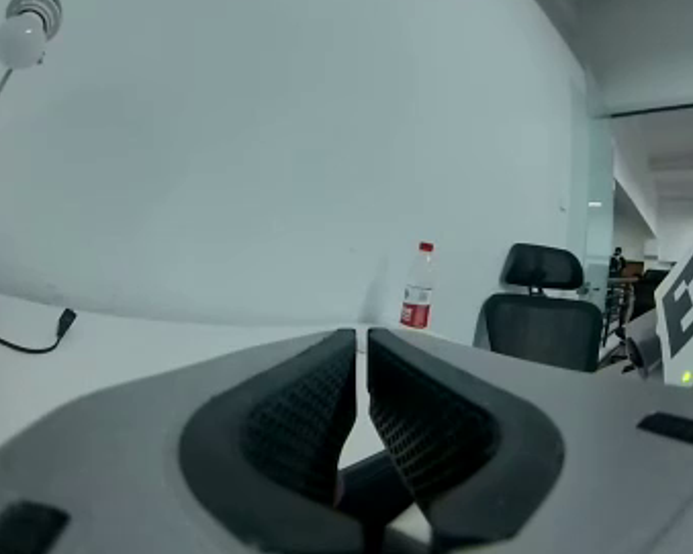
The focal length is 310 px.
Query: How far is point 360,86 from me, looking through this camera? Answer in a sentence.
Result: Its depth is about 64.6 cm.
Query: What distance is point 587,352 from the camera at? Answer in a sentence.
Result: That's 107.8 cm.
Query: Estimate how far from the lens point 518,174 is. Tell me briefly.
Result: Looks like 111.9 cm.
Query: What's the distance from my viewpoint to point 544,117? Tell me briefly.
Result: Roughly 120.7 cm from the viewpoint.
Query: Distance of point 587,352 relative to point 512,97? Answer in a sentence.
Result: It's about 109.2 cm.
